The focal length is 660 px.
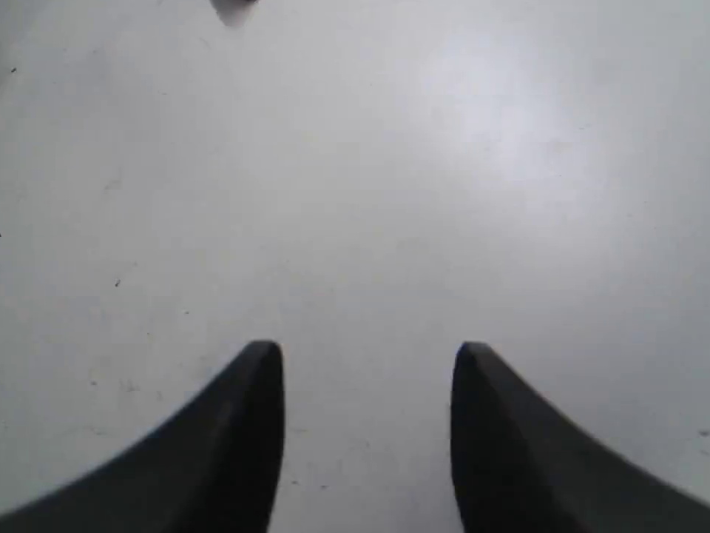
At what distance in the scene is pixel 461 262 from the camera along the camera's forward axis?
27.5cm

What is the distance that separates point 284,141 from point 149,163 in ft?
0.248

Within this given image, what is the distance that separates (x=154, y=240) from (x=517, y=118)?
181 mm

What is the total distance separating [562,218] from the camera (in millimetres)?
268

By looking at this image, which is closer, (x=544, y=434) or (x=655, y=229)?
(x=544, y=434)

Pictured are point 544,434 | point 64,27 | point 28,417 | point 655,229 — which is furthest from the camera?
point 64,27

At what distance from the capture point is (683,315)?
24.3 centimetres

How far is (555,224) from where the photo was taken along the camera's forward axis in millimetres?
268

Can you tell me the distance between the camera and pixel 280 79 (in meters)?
0.332

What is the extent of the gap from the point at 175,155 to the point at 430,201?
0.453 ft

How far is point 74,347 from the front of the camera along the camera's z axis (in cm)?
32.4

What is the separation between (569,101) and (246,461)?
23.9cm

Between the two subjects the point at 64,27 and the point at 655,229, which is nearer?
the point at 655,229

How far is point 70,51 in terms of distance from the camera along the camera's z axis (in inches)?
15.15

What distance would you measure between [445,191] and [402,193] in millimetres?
19

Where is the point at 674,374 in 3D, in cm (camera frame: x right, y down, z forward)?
(11.5, 3.9, 23.9)

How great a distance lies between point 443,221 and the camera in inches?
11.13

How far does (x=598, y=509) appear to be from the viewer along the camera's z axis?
65 millimetres

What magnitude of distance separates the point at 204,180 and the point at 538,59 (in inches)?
6.60

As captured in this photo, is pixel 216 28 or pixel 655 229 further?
pixel 216 28

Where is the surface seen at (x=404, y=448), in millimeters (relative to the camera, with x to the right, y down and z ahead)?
(19, 71, 261)

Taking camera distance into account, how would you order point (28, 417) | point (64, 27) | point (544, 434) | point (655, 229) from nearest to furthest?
point (544, 434) < point (655, 229) < point (28, 417) < point (64, 27)

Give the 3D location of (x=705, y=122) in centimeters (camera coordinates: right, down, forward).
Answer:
(14.0, -5.7, 26.2)
